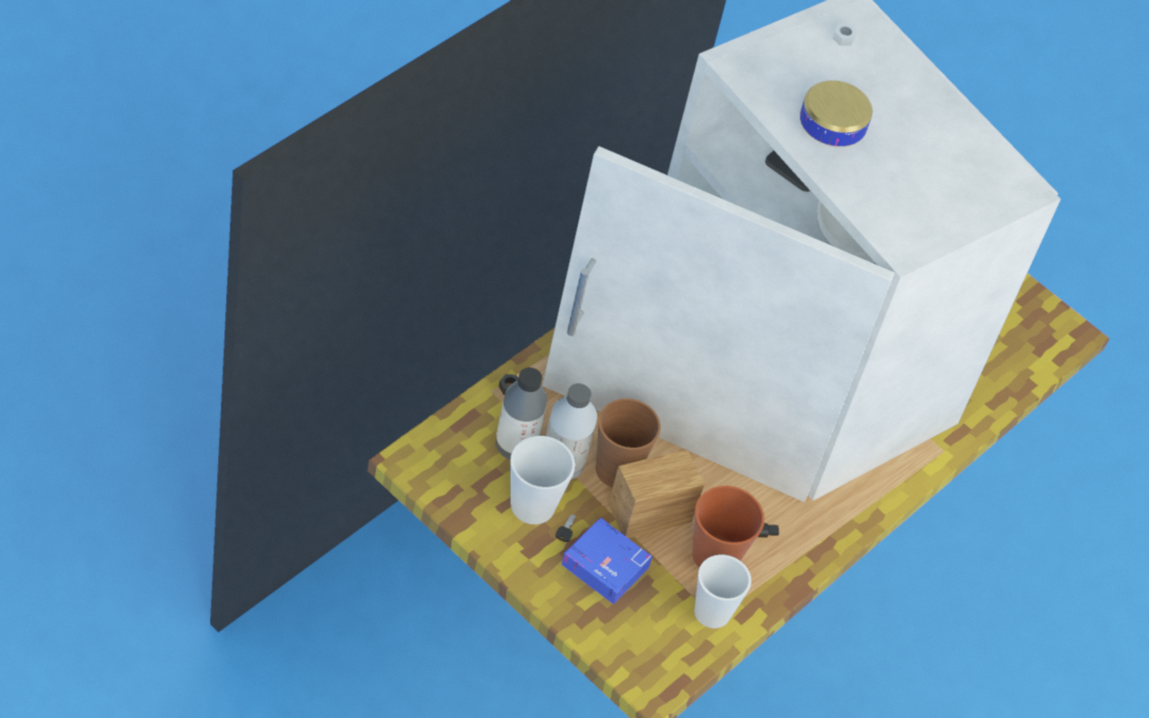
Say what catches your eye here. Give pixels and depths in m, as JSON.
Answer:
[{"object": "box", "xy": [607, 560], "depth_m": 3.134}]

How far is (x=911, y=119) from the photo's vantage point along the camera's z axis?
3.054m

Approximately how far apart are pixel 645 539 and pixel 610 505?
6.4cm

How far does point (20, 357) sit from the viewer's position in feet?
13.622

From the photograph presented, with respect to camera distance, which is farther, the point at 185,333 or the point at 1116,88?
the point at 1116,88

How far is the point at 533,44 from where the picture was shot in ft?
11.062

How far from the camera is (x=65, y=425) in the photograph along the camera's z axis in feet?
13.396

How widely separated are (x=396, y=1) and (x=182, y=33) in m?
0.420

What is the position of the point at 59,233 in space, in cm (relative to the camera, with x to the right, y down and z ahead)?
(-89.8, -21.8, 432.1)

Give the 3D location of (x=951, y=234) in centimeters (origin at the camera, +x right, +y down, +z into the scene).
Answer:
(44.8, -14.8, 294.9)

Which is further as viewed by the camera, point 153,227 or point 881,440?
point 153,227

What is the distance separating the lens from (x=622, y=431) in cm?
323.6

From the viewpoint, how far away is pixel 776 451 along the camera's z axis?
3210mm

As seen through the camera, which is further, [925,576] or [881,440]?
[925,576]

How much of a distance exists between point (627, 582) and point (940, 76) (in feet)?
2.453

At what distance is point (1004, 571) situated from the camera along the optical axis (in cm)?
417.7

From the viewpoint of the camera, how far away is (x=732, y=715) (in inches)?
154.88

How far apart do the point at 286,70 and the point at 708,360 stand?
5.708 ft
